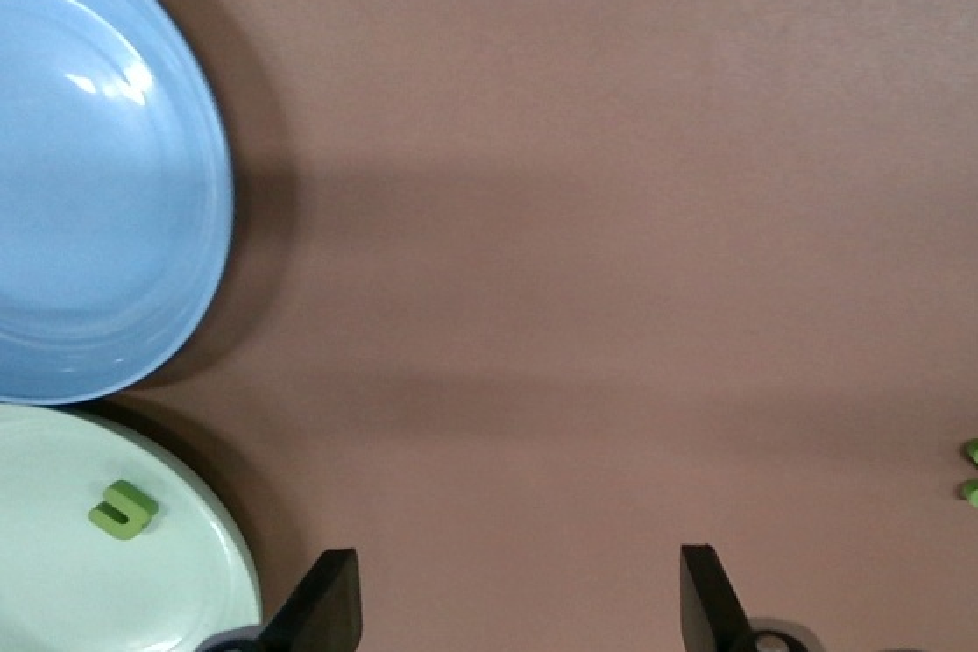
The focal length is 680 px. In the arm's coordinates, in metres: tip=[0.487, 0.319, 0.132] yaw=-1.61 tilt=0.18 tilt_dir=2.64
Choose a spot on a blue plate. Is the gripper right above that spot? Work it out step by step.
Blue plate: pixel (114, 158)
Where the gripper would land: (562, 370)
Error right in the image ≈ -0.184 m
Error up in the image ≈ 0.092 m
Image right, in the arm's axes = (cos(yaw), sin(yaw)) = (cos(-1.61), sin(-1.61)) = (-0.039, -0.999)
Image up, in the arm's axes = (-sin(yaw), cos(yaw)) = (0.999, -0.039)
Move = error right × image right + error up × image up = -0.184 × (-0.039, -0.999) + 0.092 × (0.999, -0.039) = (0.099, 0.180) m
Target = tip + move = (0.487, 0.319) + (0.099, 0.180) = (0.586, 0.499) m
Distance to move = √(0.099² + 0.180²) = 0.205 m
Lined up (within 0.02 m)? 0.205 ≥ 0.02, so no
